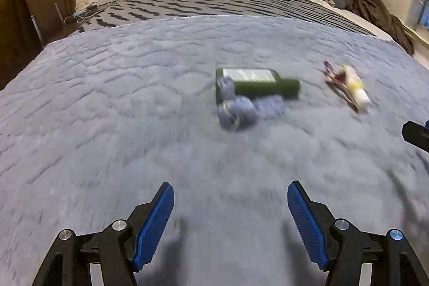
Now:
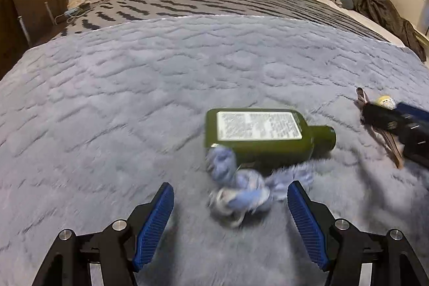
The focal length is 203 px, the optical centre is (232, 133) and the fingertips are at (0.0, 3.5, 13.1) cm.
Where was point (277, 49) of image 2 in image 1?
[266, 39]
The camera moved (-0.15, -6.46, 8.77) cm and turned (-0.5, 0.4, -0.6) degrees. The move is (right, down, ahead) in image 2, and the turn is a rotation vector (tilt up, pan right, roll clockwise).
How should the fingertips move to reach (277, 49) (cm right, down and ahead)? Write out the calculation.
Match in image 1: (266, 39)
Lens distortion: too large to triangulate
Estimated depth ≈ 31.0 cm
Right of the camera ≈ 7.5 cm
Down from the camera ≈ -14.0 cm
Offset = (right, down, depth) - fingertips = (7.5, -14.0, 31.0) - (0.0, 3.5, 13.1) = (7.5, -17.5, 17.9) cm
Between the fingers? no
